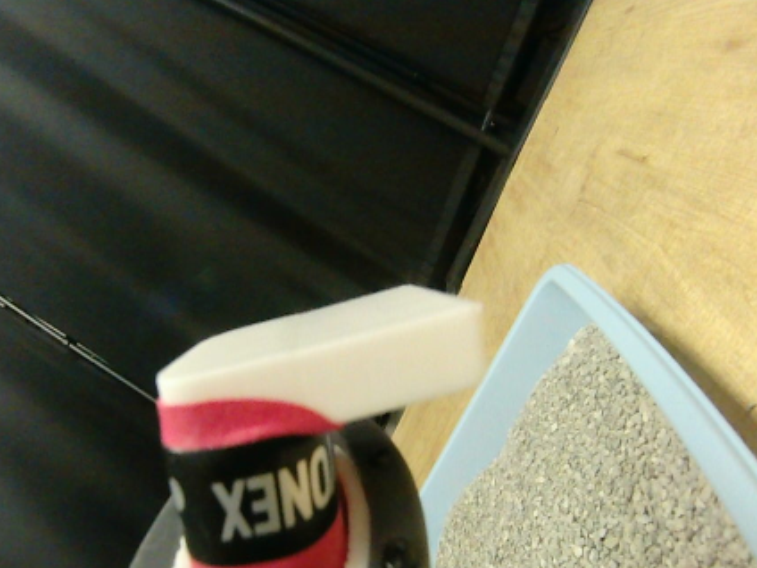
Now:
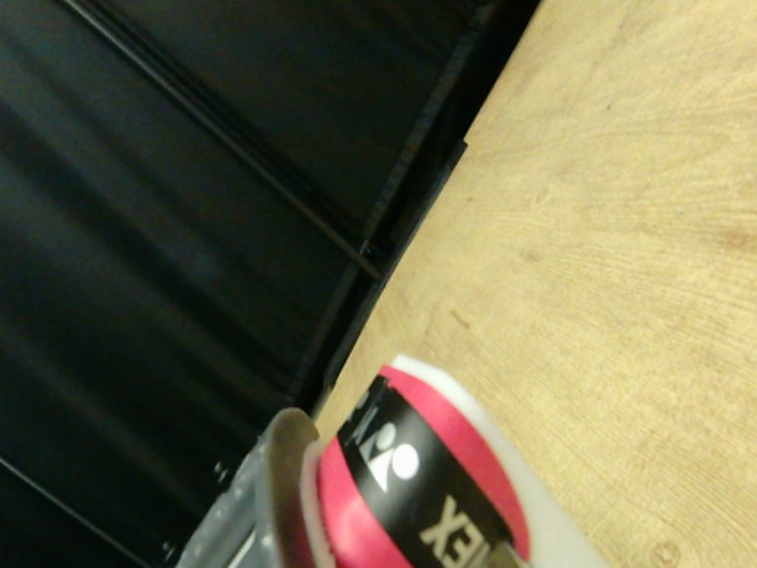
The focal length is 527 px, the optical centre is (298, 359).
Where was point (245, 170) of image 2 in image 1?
[318, 74]
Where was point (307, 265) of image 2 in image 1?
[415, 165]
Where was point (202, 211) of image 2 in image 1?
[283, 138]
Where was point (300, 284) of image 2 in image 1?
[412, 191]
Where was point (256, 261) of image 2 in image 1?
[354, 178]
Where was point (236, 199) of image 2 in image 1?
[316, 111]
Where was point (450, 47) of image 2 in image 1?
out of view
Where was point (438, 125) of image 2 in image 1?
out of view
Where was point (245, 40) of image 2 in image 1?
out of view
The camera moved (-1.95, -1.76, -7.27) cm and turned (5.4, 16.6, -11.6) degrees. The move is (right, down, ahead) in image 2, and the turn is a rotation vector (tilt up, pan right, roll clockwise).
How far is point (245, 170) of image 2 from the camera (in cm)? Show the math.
Same point in image 1: (318, 74)
Lens distortion: small
Without the rotation = (318, 74) rotated by (-5.4, -16.6, 11.6) degrees = (217, 126)
Parallax in y = 126 − 170 = -44 px
Pixels from centre = 126 − 359 = -233 px
Depth = (focal length × move down − pixels from centre × move ahead) ÷ parallax = (527 × (-1.76) − (-233) × (-7.27)) ÷ (-44) = (-927.52 − 1693.91) ÷ (-44) = -2621.43 ÷ (-44) = 59.6 cm
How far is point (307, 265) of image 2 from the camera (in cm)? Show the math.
Same point in image 1: (415, 165)
Lens distortion: small
Without the rotation = (415, 165) rotated by (-5.4, -16.6, 11.6) degrees = (290, 235)
Parallax in y = 235 − 265 = -30 px
Pixels from centre = 235 − 359 = -124 px
Depth = (focal length × move down − pixels from centre × move ahead) ÷ parallax = (527 × (-1.76) − (-124) × (-7.27)) ÷ (-30) = (-927.52 − 901.48) ÷ (-30) = -1829 ÷ (-30) = 61.0 cm
